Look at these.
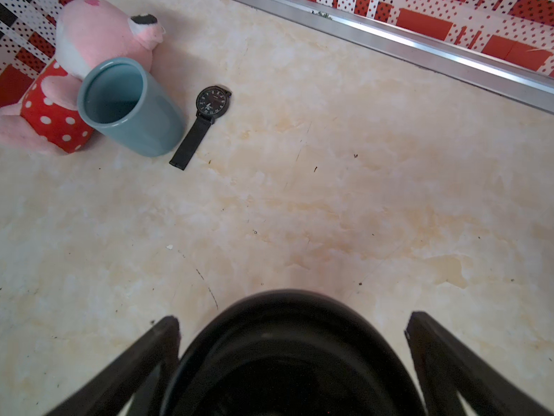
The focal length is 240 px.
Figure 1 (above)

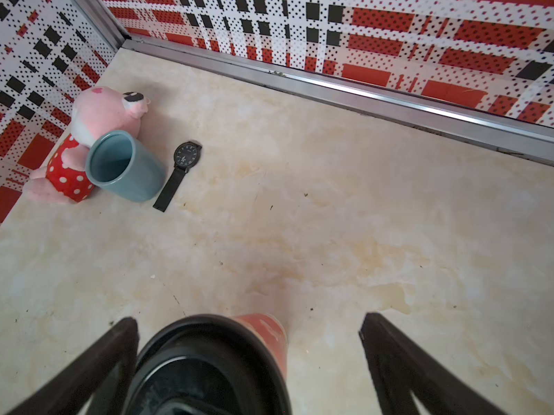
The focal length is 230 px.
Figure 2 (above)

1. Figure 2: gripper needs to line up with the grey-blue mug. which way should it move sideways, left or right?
Left
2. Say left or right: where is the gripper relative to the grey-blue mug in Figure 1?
Right
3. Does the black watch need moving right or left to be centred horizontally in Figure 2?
Right
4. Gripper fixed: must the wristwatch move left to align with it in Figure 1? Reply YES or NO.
NO
